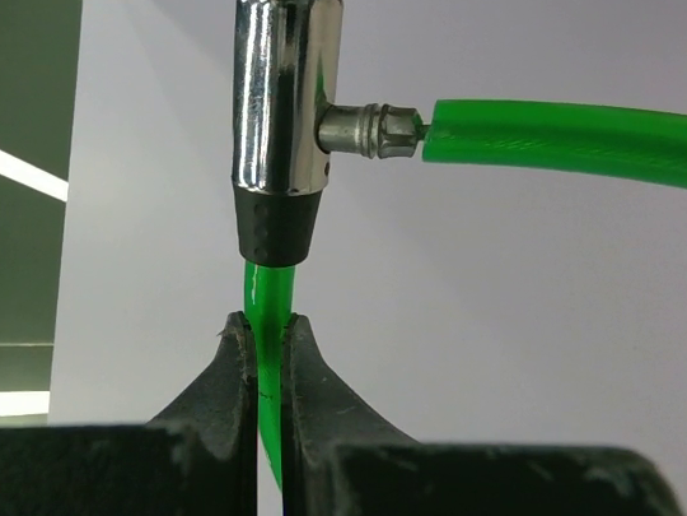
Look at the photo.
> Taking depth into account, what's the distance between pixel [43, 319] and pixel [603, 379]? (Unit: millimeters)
Roughly 922 mm.
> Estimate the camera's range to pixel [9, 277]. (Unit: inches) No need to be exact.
That's 40 in.
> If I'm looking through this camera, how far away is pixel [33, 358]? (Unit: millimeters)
It's about 975 mm away.
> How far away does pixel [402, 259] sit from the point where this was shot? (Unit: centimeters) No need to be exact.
69 cm from the camera.
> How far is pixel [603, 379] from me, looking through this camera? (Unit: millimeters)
Roughly 628 mm.
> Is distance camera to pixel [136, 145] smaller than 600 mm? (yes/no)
no
